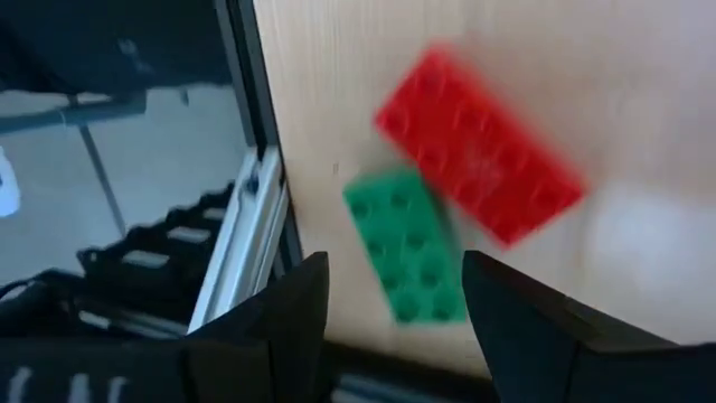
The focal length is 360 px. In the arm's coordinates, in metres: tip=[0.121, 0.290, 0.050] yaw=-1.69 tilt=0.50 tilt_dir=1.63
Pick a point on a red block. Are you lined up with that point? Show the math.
Red block: pixel (473, 150)
Going straight down, the gripper lands at: (429, 221)
Error right in the picture ≈ 0.013 m
Error up in the picture ≈ 0.030 m
Picture right, in the arm's axes = (cos(yaw), sin(yaw)) = (cos(-1.69), sin(-1.69)) = (-0.119, -0.993)
Picture up, in the arm's axes = (-sin(yaw), cos(yaw)) = (0.993, -0.119)
Move = error right * picture right + error up * picture up = 0.013 * (-0.119, -0.993) + 0.030 * (0.993, -0.119) = (0.028, -0.016) m
Target = tip + move = (0.121, 0.290) + (0.028, -0.016) = (0.149, 0.274) m
Distance to move = sqrt(0.028^2 + (-0.016)^2) = 0.032 m
Lined up (within 0.02 m)? 0.032 >= 0.02, so no
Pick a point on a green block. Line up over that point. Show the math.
Green block: pixel (411, 250)
Going straight down, the gripper lands at: (429, 221)
Error right in the picture ≈ -0.006 m
Error up in the picture ≈ -0.013 m
Picture right, in the arm's axes = (cos(yaw), sin(yaw)) = (cos(-1.69), sin(-1.69)) = (-0.119, -0.993)
Picture up, in the arm's axes = (-sin(yaw), cos(yaw)) = (0.993, -0.119)
Move = error right * picture right + error up * picture up = -0.006 * (-0.119, -0.993) + (-0.013) * (0.993, -0.119) = (-0.012, 0.008) m
Target = tip + move = (0.121, 0.290) + (-0.012, 0.008) = (0.109, 0.298) m
Distance to move = sqrt((-0.012)^2 + 0.008^2) = 0.014 m
Lined up before moving (within 0.02 m)? 0.014 < 0.02, so yes
